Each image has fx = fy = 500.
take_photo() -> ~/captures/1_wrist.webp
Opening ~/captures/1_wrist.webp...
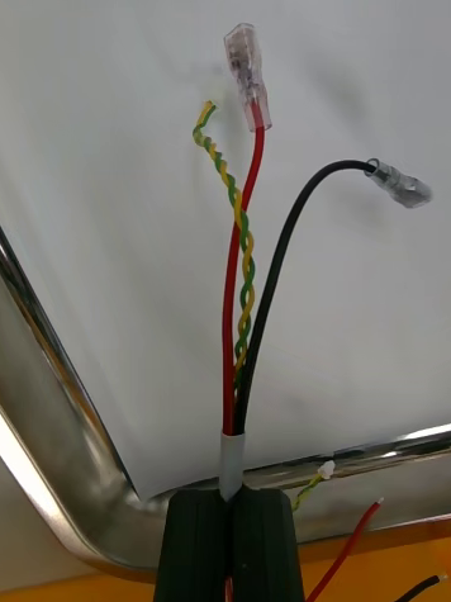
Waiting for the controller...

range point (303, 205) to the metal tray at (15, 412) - 0.11 m
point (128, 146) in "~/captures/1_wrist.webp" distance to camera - 0.14 m
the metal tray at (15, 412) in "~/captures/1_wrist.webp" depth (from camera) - 0.16 m
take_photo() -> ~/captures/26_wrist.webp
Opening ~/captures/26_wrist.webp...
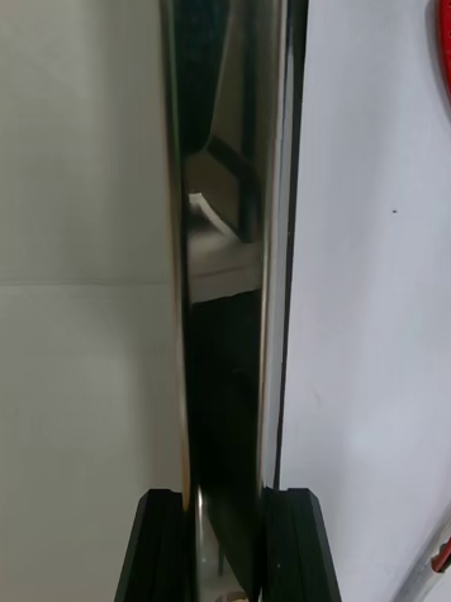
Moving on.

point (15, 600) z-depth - 0.16 m
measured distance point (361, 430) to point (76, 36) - 0.12 m
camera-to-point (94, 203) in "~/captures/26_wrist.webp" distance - 0.10 m
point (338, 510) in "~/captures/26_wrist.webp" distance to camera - 0.16 m
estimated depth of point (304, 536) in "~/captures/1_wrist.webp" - 0.19 m
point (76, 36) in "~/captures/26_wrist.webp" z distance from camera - 0.08 m
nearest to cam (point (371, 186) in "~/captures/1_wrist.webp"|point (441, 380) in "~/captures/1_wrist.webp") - point (371, 186) in "~/captures/1_wrist.webp"
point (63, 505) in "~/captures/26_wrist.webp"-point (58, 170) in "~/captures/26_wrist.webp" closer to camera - point (58, 170) in "~/captures/26_wrist.webp"
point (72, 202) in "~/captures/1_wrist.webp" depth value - 0.15 m
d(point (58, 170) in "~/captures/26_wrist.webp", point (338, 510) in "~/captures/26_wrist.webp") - 0.13 m
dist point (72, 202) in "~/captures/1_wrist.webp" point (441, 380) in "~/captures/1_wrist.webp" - 0.15 m
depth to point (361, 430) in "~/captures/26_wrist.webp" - 0.14 m
